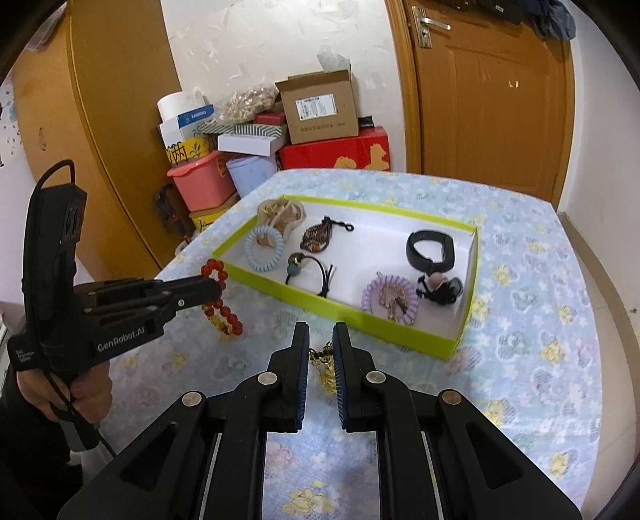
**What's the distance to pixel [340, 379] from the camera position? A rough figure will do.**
Estimated at 81 millimeters.

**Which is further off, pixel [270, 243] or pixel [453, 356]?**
Pixel [270, 243] is deeper.

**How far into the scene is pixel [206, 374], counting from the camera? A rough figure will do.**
The depth is 201 millimeters.

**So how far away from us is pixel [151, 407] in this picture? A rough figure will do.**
Looks like 175 millimeters.

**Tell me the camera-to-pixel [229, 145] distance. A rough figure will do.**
Roughly 740 millimeters.

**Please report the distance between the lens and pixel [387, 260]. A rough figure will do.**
The depth is 264 millimeters.

